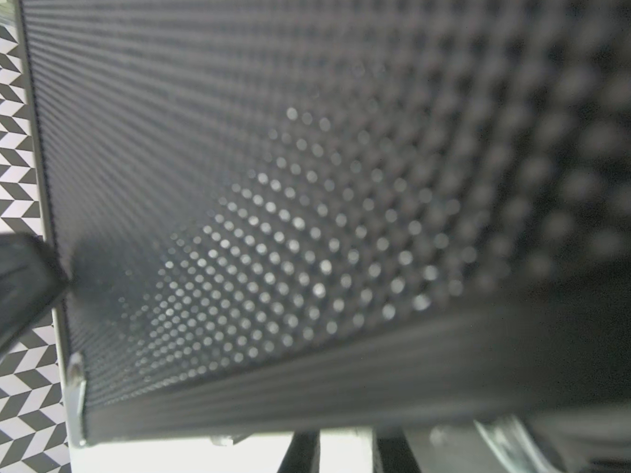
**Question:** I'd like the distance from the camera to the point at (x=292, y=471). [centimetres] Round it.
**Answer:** About 7 centimetres.

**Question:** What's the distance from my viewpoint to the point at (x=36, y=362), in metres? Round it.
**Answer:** It's 0.44 metres away.

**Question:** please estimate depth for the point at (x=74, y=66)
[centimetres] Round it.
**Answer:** 8 centimetres or so.

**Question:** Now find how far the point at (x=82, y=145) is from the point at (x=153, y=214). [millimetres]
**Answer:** Around 32 millimetres.

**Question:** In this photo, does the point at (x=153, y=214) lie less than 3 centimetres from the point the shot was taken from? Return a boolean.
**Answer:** False

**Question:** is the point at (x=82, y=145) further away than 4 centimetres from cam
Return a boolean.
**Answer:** True

